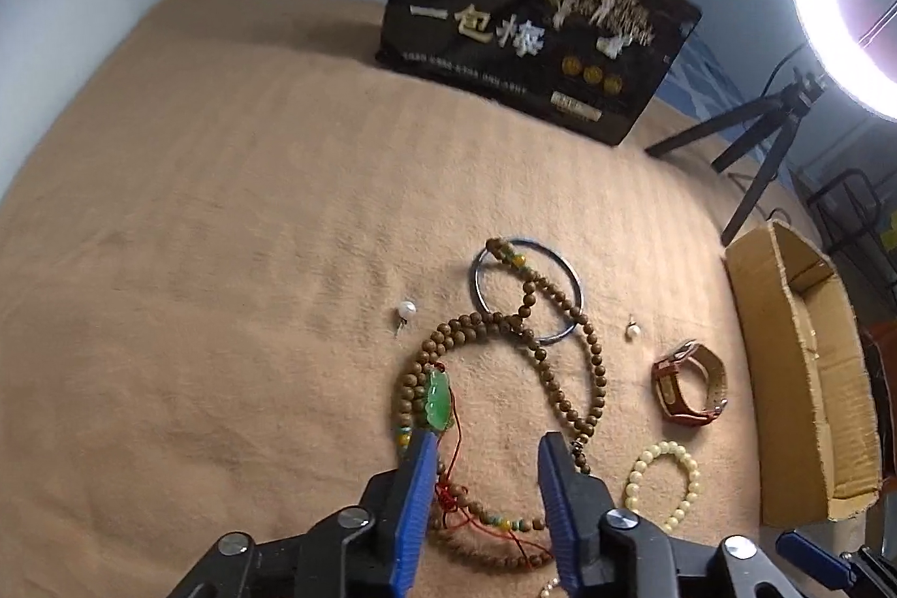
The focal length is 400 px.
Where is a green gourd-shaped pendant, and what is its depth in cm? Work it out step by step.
Position in the image: (437, 397)
Edges: (439, 369), (439, 431)
Apparent span = 431 - 369 = 62 px
Actual span ≈ 3.1 cm
Depth = focal length · actual span / apparent span = 400 · 3.1 / 62 = 20.0 cm
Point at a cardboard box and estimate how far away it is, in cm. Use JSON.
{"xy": [556, 29], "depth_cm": 24.8}
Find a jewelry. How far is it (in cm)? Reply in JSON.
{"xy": [676, 410], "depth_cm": 23.3}
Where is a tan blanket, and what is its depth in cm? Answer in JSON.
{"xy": [183, 356], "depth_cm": 15.8}
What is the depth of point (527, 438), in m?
0.20
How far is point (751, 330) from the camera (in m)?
0.29
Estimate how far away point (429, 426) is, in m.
0.19
